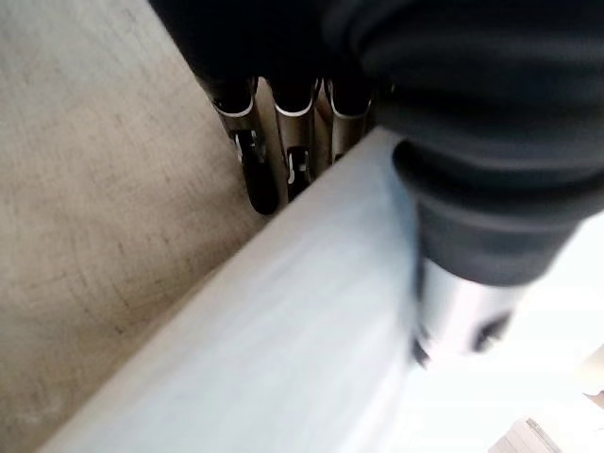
pixel (228, 431) or pixel (548, 266) in front ... Pixel (548, 266).
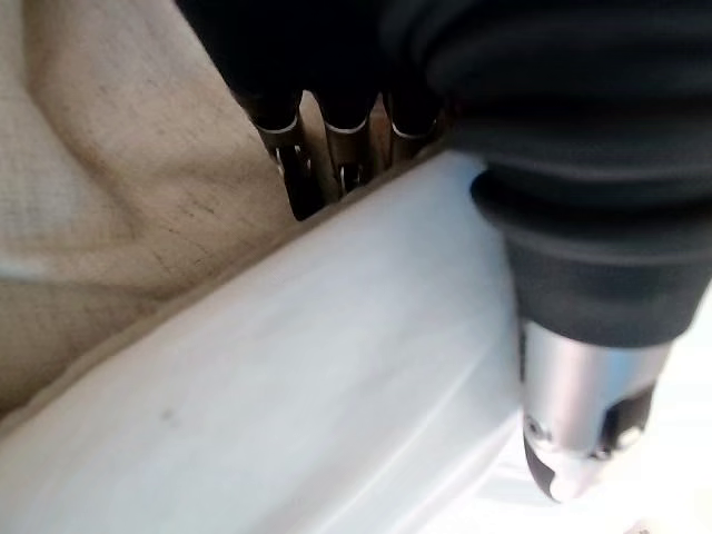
pixel (569, 213) or pixel (39, 508) in front ... Pixel (569, 213).
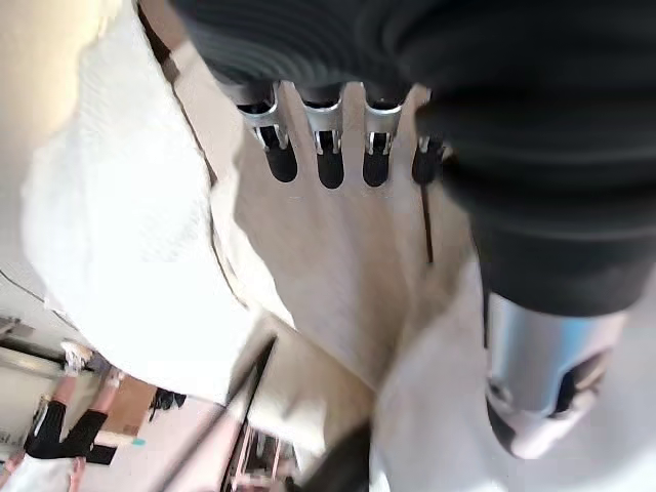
pixel (446, 212) or pixel (583, 171) in front ... Pixel (583, 171).
